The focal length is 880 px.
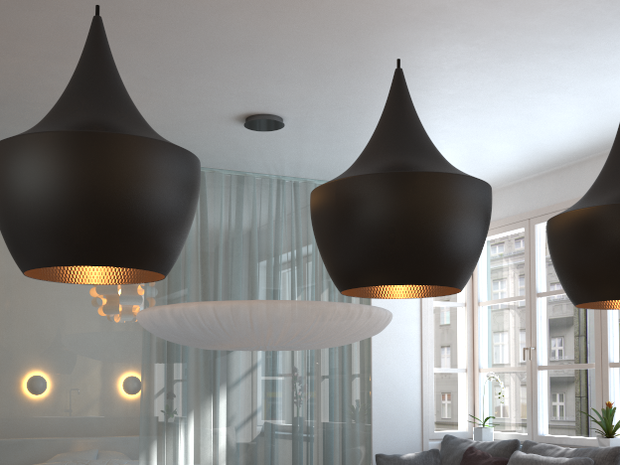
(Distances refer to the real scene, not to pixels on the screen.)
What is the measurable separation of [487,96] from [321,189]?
320 cm

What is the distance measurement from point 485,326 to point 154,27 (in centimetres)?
4038

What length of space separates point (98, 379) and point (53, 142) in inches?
174

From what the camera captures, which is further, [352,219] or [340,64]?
[340,64]

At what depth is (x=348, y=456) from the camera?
6433 mm

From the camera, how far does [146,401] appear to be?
5834 mm

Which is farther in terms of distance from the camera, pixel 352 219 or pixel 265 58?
pixel 265 58

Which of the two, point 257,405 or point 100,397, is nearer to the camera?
point 100,397

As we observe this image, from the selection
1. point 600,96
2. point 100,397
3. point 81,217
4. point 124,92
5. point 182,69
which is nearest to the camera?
point 81,217

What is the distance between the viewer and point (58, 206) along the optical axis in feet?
5.07

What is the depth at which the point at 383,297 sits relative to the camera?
7.04ft

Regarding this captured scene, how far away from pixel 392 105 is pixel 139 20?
7.10 feet

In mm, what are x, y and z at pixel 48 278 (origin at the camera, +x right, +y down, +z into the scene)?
(-536, 93, 1784)

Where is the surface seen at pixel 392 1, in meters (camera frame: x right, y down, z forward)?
(0.34, -0.93, 3.79)

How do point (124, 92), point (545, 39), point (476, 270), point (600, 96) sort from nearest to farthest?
point (124, 92) < point (545, 39) < point (600, 96) < point (476, 270)

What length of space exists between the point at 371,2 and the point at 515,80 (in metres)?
1.24

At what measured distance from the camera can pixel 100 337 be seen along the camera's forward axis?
5774 mm

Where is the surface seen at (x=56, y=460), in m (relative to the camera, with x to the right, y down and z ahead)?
(-1.65, 1.47, 5.50)

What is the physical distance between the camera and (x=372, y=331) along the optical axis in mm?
4840

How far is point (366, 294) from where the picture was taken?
2.14 metres

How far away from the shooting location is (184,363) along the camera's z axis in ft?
19.7

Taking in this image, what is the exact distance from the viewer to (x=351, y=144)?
582 centimetres

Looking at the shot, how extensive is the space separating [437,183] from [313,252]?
15.6ft
